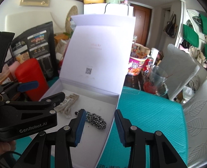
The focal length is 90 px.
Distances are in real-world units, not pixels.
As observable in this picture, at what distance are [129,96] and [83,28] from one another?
0.304 meters

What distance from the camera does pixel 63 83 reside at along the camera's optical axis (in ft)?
0.957

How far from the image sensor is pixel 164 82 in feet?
0.872

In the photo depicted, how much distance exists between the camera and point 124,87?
0.336 m

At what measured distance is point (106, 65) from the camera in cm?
24.9

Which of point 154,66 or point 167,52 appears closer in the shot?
point 154,66

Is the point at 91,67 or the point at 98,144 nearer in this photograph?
the point at 98,144

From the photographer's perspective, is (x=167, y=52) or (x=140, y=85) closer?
(x=140, y=85)

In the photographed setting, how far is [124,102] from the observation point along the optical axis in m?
0.287

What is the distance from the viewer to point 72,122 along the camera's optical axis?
85mm

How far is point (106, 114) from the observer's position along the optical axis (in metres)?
0.249

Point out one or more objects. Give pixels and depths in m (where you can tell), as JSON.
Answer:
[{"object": "noodle cup", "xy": [135, 64], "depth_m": 0.375}, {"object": "teal mat", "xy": [151, 119], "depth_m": 0.236}, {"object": "clip", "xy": [68, 103], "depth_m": 0.218}, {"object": "glass mug", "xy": [155, 81]}, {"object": "scrunchie", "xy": [97, 120], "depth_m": 0.205}]

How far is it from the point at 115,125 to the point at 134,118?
65 mm

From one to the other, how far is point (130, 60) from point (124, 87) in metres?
0.131

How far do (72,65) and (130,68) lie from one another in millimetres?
266

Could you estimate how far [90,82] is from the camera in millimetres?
258

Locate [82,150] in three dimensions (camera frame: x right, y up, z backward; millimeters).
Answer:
(-52, -168, -166)

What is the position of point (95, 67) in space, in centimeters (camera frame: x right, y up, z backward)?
(-2.2, 4.9, -25.5)
